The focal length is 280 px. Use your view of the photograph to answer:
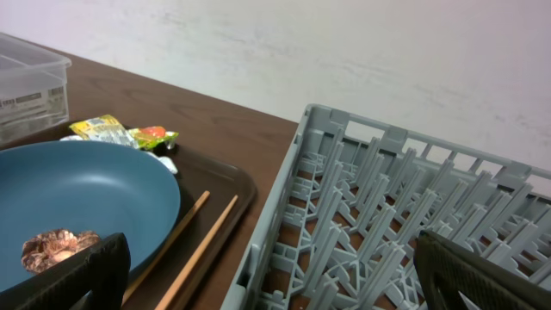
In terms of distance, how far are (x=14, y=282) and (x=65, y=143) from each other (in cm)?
14.6

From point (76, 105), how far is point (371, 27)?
0.549m

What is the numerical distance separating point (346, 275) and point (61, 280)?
0.258 m

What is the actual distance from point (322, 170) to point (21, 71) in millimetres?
422

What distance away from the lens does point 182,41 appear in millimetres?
615

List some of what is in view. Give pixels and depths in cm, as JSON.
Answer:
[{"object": "plate", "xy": [77, 198], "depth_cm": 30.3}]

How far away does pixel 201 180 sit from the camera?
15.04 inches

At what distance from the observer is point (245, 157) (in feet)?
1.520

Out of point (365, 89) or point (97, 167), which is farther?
point (365, 89)

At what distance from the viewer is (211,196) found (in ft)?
1.170

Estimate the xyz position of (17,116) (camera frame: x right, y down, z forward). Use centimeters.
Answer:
(-32.9, -4.7, 35.7)

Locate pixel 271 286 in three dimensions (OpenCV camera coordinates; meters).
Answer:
(-0.001, 0.125, 0.262)

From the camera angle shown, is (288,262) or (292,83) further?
(292,83)

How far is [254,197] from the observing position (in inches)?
14.78

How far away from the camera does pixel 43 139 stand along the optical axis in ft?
1.239

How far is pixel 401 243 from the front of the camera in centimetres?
34.1

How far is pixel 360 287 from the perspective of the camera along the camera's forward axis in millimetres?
279

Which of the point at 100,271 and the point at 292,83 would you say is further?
the point at 292,83
